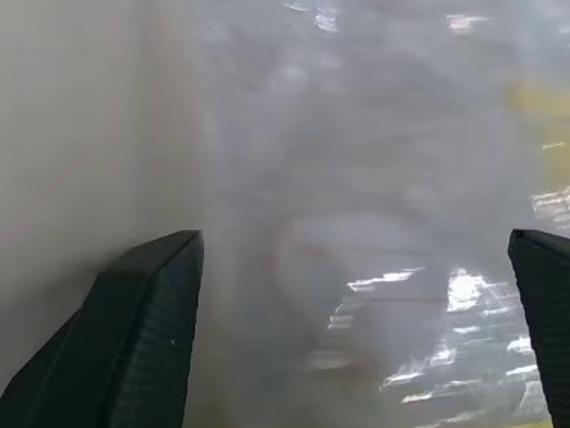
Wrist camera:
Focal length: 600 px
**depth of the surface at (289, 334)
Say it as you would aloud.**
four inches

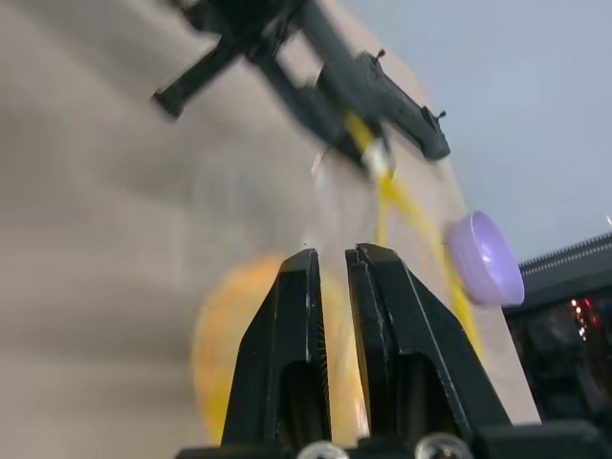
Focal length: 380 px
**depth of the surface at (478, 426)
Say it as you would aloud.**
two inches

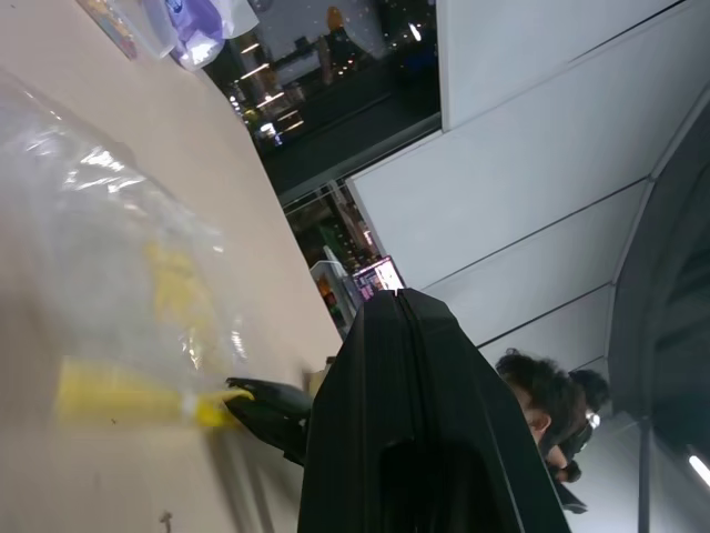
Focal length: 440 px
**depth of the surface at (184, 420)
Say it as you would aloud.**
eight inches

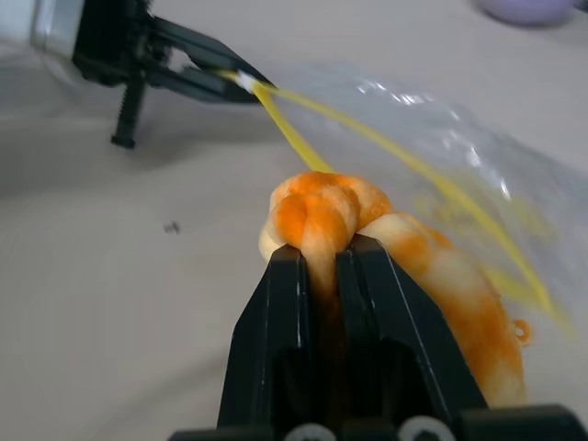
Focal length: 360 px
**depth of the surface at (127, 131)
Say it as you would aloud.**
nine inches

